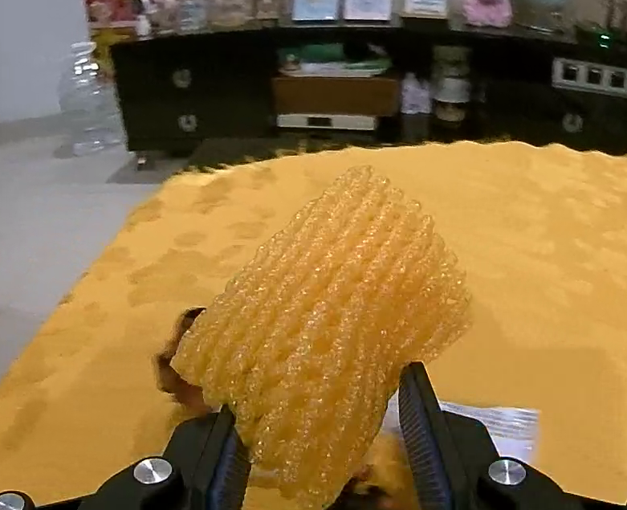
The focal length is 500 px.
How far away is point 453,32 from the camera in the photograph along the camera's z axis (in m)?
1.15

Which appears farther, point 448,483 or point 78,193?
point 78,193

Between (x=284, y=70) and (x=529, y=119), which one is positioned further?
(x=284, y=70)

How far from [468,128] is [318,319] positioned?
56.16 inches

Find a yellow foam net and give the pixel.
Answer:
(327, 311)

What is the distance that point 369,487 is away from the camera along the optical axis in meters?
0.19

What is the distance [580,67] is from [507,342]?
1120 mm

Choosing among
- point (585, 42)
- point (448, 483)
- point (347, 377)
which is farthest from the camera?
point (585, 42)

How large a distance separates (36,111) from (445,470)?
2.51 meters

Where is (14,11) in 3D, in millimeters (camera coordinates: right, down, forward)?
(-1373, -1110, 1766)

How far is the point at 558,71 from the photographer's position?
112.7 cm

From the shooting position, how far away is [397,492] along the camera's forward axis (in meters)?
0.18

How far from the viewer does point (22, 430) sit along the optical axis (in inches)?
10.49

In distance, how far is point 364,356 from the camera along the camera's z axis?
0.378 ft

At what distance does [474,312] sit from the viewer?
0.34m

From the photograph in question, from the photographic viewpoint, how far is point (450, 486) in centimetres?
7.3

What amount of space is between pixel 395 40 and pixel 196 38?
0.57m

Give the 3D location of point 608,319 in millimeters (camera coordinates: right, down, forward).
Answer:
(221, 48, 324)
